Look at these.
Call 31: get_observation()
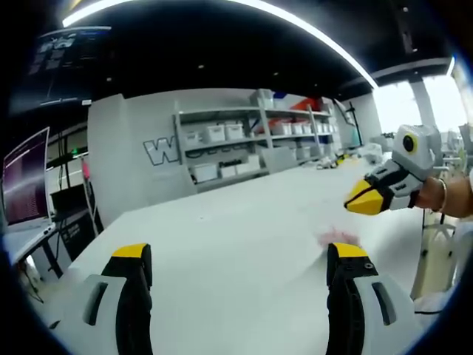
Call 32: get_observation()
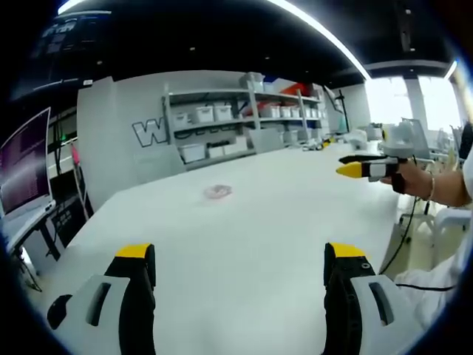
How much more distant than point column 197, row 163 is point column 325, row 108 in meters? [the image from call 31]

1.15 m

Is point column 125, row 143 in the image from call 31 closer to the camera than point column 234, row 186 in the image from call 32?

nope

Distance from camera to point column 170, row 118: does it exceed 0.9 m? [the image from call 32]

yep

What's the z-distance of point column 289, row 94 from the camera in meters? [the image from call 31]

3.42 m

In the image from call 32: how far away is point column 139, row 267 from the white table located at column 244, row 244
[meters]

0.19 m

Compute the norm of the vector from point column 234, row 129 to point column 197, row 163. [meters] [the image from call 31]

0.77 m

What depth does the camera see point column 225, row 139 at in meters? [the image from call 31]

2.21 m

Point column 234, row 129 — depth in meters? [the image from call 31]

2.23 m

